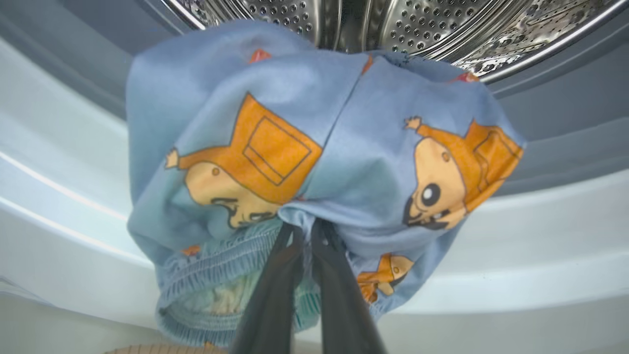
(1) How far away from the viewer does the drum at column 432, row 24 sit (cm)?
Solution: Maybe 35.4 centimeters.
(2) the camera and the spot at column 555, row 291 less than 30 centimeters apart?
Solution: yes
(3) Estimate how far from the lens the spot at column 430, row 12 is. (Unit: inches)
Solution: Roughly 13.5 inches.
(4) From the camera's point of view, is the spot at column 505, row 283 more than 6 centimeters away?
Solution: yes
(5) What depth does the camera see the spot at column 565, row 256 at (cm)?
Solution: Its depth is about 11.8 centimeters.
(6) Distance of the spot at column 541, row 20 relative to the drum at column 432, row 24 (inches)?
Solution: Looks like 5.3 inches.
